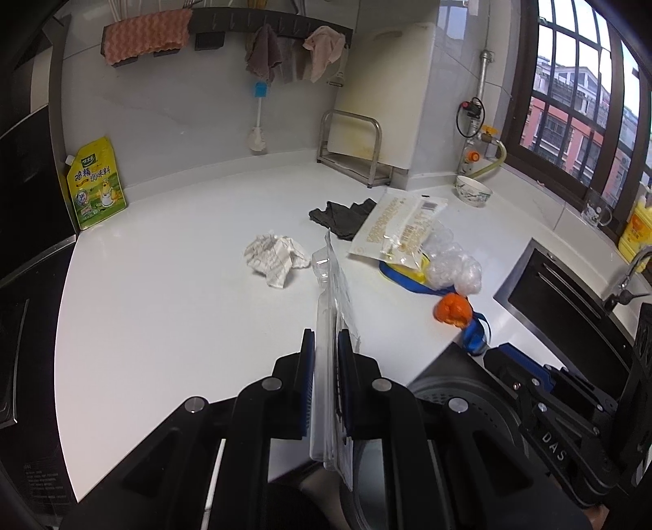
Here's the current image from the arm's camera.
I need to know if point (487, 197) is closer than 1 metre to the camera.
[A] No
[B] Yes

[B] Yes

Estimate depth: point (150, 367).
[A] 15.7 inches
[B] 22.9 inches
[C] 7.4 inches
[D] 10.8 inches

[C] 7.4 inches

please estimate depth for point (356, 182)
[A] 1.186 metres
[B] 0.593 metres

[B] 0.593 metres

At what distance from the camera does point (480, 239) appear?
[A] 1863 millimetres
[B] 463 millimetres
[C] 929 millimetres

[B] 463 millimetres

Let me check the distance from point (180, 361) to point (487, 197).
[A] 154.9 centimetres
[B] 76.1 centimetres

[B] 76.1 centimetres

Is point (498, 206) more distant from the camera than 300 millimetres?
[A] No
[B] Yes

[B] Yes

